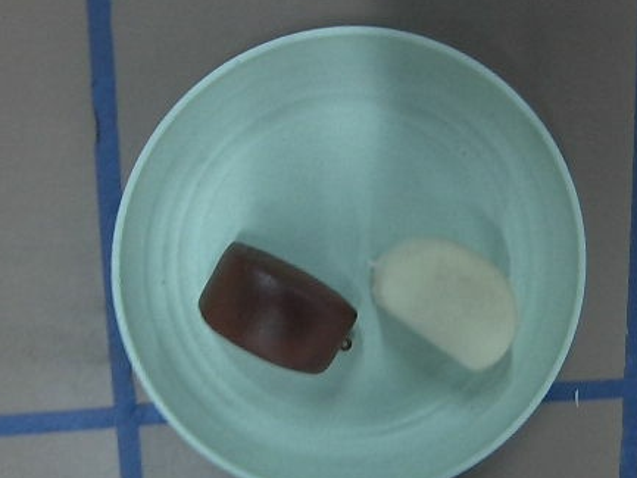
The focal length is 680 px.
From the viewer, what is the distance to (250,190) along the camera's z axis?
0.989 feet

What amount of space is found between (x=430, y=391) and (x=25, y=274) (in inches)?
7.43

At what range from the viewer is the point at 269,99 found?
295mm

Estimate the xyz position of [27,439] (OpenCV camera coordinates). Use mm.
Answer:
(-132, 91, 310)

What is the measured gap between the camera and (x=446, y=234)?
0.31 m

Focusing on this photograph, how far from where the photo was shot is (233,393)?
0.998ft

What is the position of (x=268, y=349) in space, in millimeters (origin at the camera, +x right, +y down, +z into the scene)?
(-20, 44, 270)

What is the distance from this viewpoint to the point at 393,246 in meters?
0.31

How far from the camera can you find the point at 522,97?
0.31 metres

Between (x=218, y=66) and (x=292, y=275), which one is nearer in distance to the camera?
(x=292, y=275)

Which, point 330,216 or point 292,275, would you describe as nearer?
point 292,275

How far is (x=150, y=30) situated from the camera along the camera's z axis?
29.6cm

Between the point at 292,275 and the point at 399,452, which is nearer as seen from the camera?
the point at 292,275

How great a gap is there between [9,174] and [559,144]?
243 millimetres

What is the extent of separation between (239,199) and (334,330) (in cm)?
7.3

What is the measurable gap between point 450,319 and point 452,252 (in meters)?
0.03

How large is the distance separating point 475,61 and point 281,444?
0.19m

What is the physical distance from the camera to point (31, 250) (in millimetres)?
302

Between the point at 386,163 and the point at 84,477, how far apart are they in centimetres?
19.9

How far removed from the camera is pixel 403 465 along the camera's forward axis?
0.30m

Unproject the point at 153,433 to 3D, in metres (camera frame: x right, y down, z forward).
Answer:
(-0.076, 0.089, 0.313)
